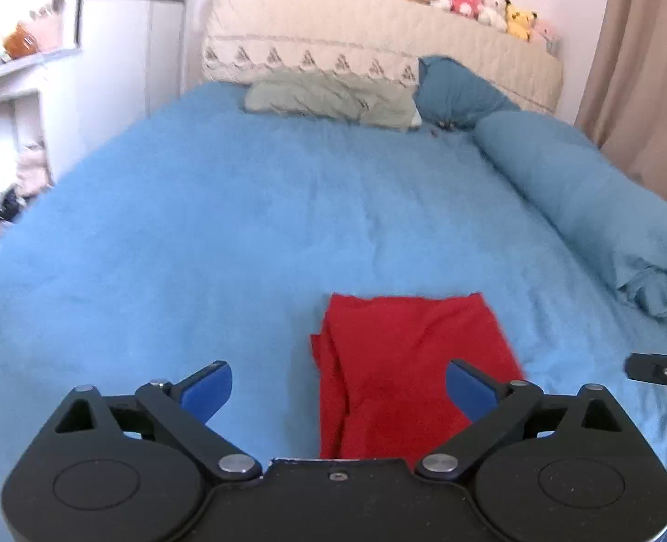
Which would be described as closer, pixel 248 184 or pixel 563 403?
pixel 563 403

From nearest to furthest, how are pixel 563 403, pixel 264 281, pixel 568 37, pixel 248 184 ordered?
pixel 563 403 → pixel 264 281 → pixel 248 184 → pixel 568 37

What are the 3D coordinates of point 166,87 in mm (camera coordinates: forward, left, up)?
(1302, 787, 870)

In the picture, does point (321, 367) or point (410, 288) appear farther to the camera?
point (410, 288)

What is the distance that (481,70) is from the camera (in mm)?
1323

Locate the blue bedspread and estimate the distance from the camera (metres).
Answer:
[204,252], 0.464 metres

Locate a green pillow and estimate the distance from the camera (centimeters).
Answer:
(327, 99), 110.1 centimeters

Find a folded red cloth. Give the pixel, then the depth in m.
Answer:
(402, 362), 0.342 m

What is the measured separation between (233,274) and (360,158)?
1.782ft

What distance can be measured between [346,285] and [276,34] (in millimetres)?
1363

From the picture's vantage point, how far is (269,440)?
10.67 inches

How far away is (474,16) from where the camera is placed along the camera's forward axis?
120.8 cm

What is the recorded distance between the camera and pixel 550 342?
424mm

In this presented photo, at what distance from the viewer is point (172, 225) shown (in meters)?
0.500

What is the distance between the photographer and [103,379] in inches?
10.94

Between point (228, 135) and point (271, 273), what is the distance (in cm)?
59.0

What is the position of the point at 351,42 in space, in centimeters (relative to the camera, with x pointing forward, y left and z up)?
(127.5, -7.1, 101.8)

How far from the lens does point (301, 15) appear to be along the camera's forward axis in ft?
3.979

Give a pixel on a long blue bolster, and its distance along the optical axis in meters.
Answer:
[587,205], 0.587 meters

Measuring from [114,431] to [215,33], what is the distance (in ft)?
5.550

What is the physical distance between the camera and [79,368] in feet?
0.916

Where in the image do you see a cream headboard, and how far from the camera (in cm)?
[365,43], 127.6 cm
